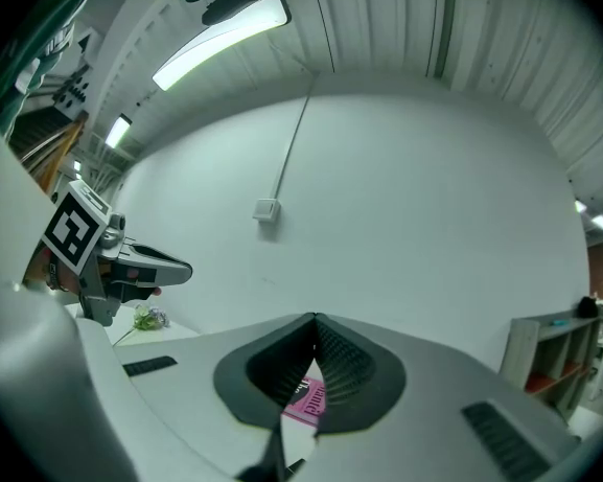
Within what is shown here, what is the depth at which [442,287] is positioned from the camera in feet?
1.21

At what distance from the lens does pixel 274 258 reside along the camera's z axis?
569 millimetres

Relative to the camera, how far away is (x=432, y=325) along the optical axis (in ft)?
1.16

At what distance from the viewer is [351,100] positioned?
669 mm

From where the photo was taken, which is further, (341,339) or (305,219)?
(305,219)

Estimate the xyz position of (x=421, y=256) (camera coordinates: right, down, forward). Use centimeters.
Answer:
(37.6, 5.1, 41.4)

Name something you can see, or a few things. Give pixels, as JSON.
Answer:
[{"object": "strip lamp", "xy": [222, 40]}]

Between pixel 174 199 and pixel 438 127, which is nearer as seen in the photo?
pixel 438 127

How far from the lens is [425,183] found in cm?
45.7

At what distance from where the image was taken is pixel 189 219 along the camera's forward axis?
79.7 cm

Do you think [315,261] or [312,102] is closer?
[315,261]

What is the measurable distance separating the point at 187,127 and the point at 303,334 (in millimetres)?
2153

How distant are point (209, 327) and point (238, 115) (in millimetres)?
1360

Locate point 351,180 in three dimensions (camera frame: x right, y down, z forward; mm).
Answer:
(187, -229, 550)

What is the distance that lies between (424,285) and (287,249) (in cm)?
47.0

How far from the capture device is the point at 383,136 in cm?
55.6

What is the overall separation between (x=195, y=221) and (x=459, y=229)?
117.0 cm

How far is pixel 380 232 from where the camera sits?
1.554 feet
